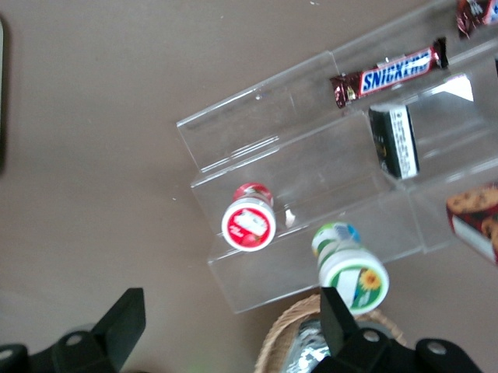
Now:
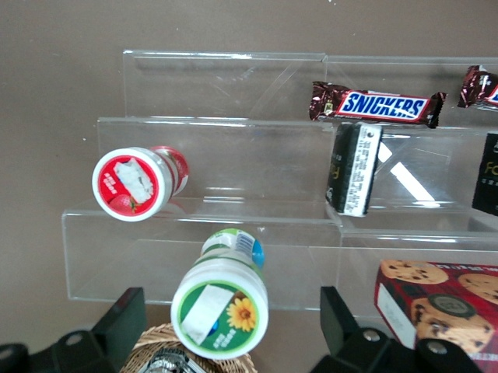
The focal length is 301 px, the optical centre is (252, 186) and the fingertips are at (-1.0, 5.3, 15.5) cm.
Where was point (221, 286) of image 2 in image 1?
[349, 269]
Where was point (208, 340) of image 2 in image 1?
[354, 303]
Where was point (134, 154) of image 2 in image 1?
[243, 206]
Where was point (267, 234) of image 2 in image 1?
[352, 216]
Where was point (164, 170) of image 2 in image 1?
[266, 206]
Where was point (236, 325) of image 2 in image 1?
[369, 288]
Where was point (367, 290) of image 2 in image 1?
[444, 224]
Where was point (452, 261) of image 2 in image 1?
out of view
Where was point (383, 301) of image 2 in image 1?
[459, 230]
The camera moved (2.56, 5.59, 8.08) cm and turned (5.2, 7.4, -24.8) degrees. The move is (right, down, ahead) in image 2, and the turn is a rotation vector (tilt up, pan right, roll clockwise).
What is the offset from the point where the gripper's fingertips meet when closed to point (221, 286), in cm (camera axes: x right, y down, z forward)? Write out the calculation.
Match in image 1: (349, 269)
Lens distortion: small
With the camera's turn undone = (349, 269) rotated by (-5.2, -7.4, 24.8) degrees = (262, 322)
Disparity in x = 262 - 221 = 41 px
Pixels from centre = 262 - 252 = 10 px
Depth = (focal length · move right - pixels from centre · move ahead) / disparity = (301 · 2.56 - 10 · 8.08) / 41 = (770.56 - 80.8) / 41 = 689.76 / 41 = 16.8 cm
Right of the camera = (x - centre x) · depth / focal length = (221 - 252) · 16.8 / 301 = -1.7 cm
Down from the camera = (y - centre y) · depth / focal length = (286 - 186) · 16.8 / 301 = 5.6 cm
From the fingertips = (right, down, depth) - fingertips = (-1.7, 5.6, 16.8) - (-1.0, 5.3, 15.5) = (-0.7, 0.3, 1.3) cm
If I closed now, would that point be between the fingertips? maybe
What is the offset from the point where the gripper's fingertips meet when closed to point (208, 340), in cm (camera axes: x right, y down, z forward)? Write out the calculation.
Match in image 1: (354, 303)
Lens distortion: small
With the camera's turn undone = (354, 303) rotated by (-5.2, -7.4, 24.8) degrees = (252, 357)
Disparity in x = 252 - 208 = 44 px
Pixels from centre = 252 - 252 = 0 px
Depth = (focal length · move right - pixels from centre · move ahead) / disparity = (301 · 2.56 - 0 · 8.08) / 44 = (770.56 - 0) / 44 = 770.56 / 44 = 17.5 cm
Right of the camera ≈ -2.6 cm
Down from the camera ≈ 9.1 cm
From the fingertips = (right, down, depth) - fingertips = (-2.6, 9.1, 17.5) - (-1.0, 5.3, 15.5) = (-1.6, 3.8, 2.0) cm
If I closed now, would that point be between the fingertips? no
